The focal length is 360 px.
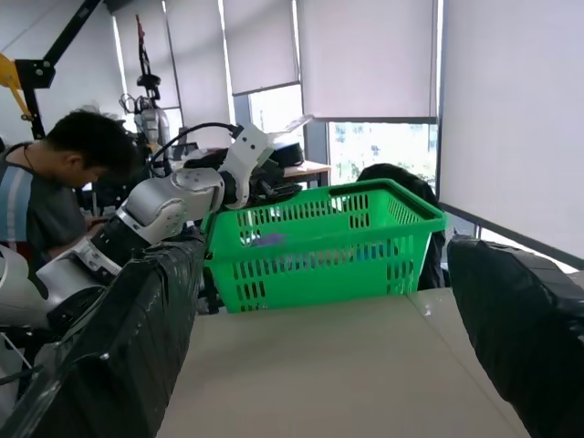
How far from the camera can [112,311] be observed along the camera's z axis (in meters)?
0.06

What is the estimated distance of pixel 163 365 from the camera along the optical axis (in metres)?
0.07

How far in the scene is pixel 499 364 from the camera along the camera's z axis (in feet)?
0.25

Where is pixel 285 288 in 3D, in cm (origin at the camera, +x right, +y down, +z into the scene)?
(-0.3, 11.2, 57.4)

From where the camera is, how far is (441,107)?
0.97 metres

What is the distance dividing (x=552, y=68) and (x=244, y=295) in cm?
74.8

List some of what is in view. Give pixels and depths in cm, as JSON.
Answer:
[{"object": "person", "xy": [56, 182], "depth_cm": 98.6}]

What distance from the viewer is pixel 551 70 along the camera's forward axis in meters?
0.72

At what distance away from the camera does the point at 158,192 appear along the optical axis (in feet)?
1.19

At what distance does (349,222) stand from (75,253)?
58.3 cm

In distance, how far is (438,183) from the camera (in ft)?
3.32

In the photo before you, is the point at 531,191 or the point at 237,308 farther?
the point at 531,191

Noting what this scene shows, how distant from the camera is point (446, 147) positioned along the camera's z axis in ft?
3.18

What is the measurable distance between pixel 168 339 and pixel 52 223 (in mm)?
1135

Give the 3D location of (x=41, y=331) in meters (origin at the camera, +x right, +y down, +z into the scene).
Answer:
(-0.213, 0.098, 0.308)

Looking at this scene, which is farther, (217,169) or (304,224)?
(304,224)

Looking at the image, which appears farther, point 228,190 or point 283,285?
point 283,285

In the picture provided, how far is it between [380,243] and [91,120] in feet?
2.65
